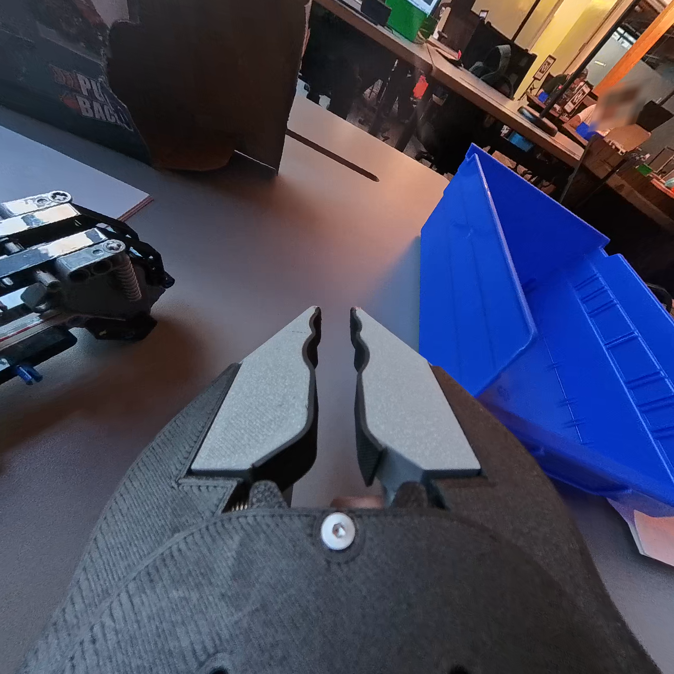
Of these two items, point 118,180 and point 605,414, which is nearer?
point 118,180

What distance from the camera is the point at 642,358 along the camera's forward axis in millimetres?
255

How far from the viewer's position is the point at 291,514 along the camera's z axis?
5.2cm

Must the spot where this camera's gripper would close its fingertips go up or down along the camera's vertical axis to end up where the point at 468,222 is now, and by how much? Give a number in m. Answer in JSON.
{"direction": "up", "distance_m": 0.082}

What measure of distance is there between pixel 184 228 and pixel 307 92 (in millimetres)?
2430

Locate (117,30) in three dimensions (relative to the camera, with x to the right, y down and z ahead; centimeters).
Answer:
(-13.7, -19.1, 17.6)

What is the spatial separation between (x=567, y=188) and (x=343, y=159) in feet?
1.356

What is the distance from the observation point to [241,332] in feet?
0.617

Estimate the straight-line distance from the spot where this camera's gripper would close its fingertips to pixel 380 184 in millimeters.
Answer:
335

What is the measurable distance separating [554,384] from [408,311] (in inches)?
7.21

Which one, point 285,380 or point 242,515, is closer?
point 242,515

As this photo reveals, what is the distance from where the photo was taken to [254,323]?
19.6 centimetres

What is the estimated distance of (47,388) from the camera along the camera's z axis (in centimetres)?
13.2

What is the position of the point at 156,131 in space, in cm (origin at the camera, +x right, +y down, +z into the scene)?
(-14.4, -16.4, 22.6)

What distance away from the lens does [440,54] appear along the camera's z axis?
1.537 metres

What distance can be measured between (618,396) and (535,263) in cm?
19.2

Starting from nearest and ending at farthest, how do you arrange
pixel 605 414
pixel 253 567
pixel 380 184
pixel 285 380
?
pixel 253 567, pixel 285 380, pixel 605 414, pixel 380 184

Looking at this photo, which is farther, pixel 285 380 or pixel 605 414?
pixel 605 414

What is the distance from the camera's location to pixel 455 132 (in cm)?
179.3

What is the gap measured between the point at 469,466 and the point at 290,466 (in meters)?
0.042

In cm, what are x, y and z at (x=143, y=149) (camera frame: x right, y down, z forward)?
(-15.6, -15.2, 22.8)

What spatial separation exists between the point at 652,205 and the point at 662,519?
2.582m

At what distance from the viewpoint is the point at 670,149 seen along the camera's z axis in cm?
375.0

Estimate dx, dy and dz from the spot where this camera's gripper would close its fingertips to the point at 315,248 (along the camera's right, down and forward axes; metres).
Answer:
(-0.020, -0.070, 0.115)

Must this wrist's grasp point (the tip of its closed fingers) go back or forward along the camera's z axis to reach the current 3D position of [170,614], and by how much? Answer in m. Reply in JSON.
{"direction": "back", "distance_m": 0.112}

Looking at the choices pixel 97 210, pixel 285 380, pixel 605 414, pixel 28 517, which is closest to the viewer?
pixel 285 380

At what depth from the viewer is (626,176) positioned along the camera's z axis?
5.345 ft
